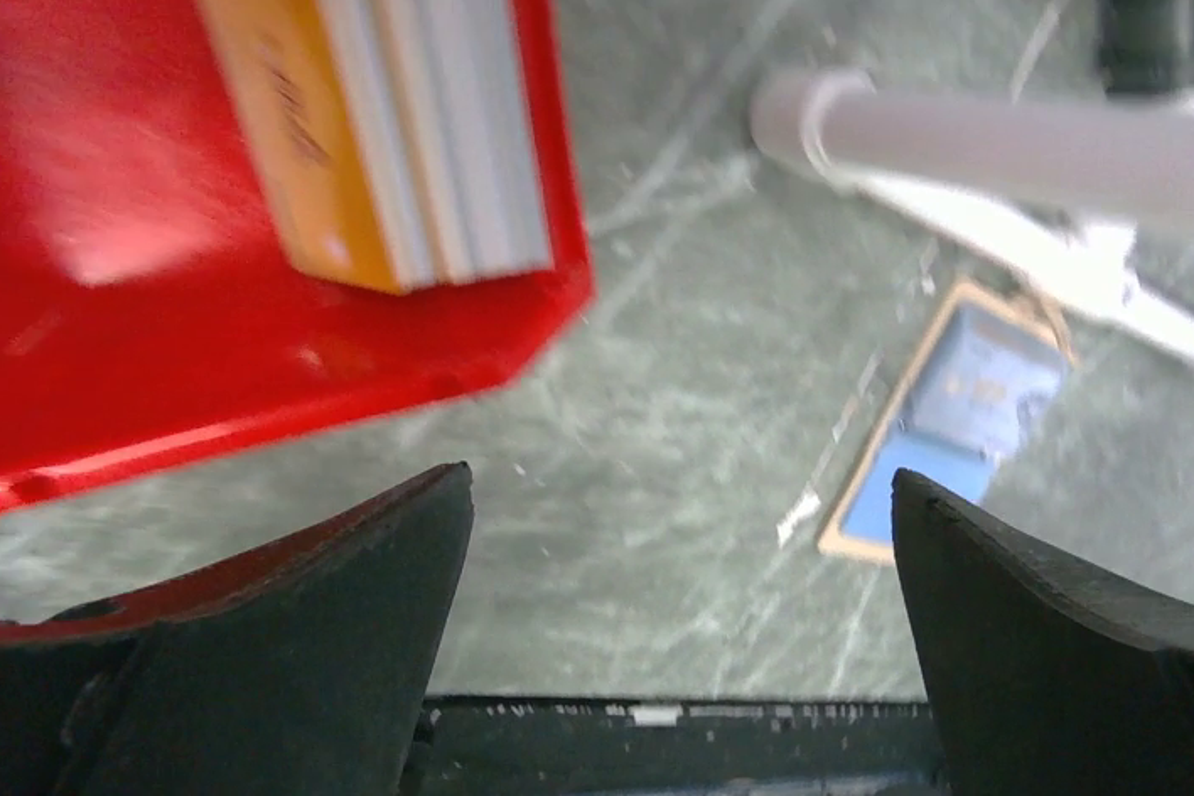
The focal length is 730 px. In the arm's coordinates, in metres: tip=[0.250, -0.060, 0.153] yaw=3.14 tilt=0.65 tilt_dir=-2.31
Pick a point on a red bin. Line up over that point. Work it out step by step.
Red bin: pixel (162, 326)
Going straight down, the gripper lands at: (514, 297)
Offset right in the image ≈ -0.107 m
Offset up in the image ≈ 0.006 m, after correcting for the viewing angle (in raw pixels, the point is below the landing spot)
Image right, in the arm's axes = (cos(yaw), sin(yaw)) = (cos(3.14), sin(3.14)) = (-1.000, 0.002)
Image up, in the arm's axes = (-sin(yaw), cos(yaw)) = (-0.002, -1.000)
Move = offset right × image right + offset up × image up = -0.107 × (-1.000, 0.002) + 0.006 × (-0.002, -1.000) = (0.107, -0.006) m
New position = tip + move = (0.250, -0.060) + (0.107, -0.006) = (0.357, -0.066) m
Length of the move = √(0.107² + (-0.006)²) = 0.107 m
Lined up already (within 0.02 m)? 0.107 ≥ 0.02, so no
